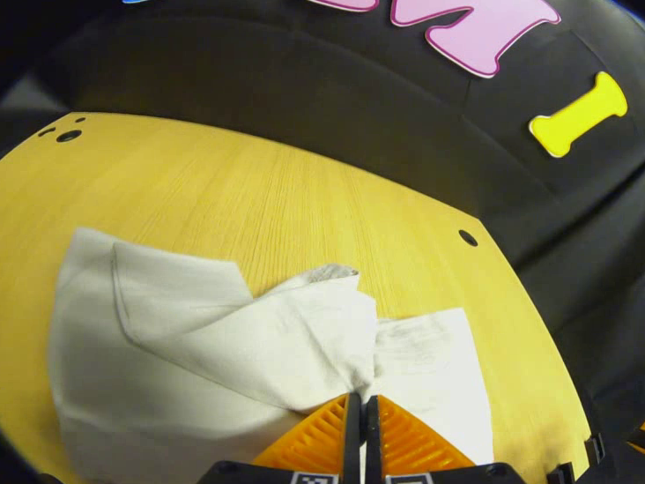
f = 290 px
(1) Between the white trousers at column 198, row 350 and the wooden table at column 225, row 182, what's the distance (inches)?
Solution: 11.2 in
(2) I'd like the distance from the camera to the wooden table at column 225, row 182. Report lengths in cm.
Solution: 38.0 cm
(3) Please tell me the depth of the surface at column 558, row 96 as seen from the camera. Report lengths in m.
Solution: 0.325 m
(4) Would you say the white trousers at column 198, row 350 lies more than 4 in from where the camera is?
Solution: yep
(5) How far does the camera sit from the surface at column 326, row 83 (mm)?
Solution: 398 mm
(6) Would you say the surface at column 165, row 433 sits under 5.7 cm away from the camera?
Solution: nope
